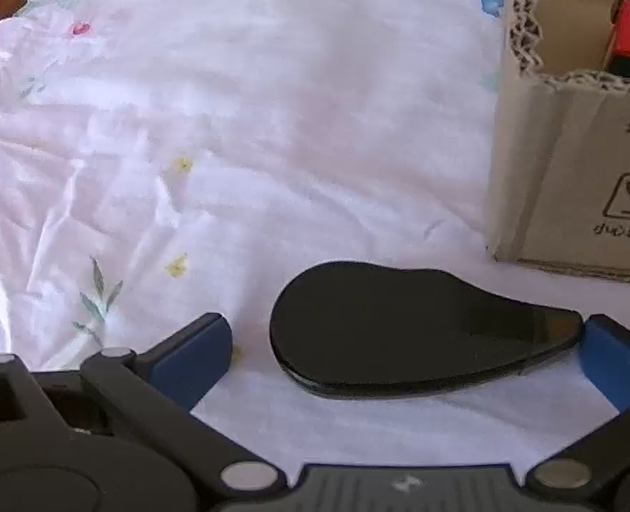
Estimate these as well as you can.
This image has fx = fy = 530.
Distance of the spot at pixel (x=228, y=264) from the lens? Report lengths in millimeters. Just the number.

169

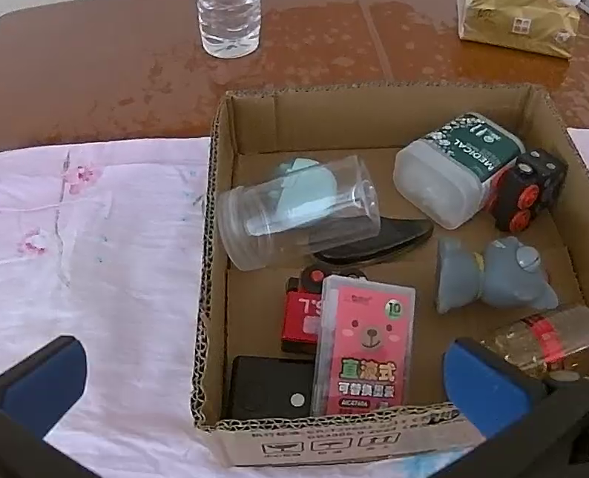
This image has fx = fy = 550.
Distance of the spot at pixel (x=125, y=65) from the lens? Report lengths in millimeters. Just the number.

536

